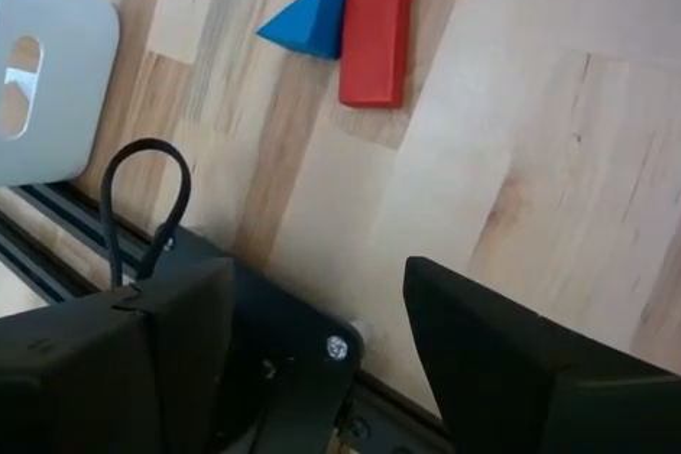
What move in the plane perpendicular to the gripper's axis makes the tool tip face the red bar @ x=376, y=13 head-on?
Right 3 centimetres / up 6 centimetres.
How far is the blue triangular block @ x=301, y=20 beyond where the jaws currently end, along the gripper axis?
12 centimetres.
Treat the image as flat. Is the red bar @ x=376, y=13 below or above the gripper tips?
Above.
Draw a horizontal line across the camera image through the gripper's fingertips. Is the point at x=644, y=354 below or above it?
Below.
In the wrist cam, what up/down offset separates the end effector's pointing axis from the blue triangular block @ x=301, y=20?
Up 6 centimetres.
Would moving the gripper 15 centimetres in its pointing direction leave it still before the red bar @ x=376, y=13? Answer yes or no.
No.
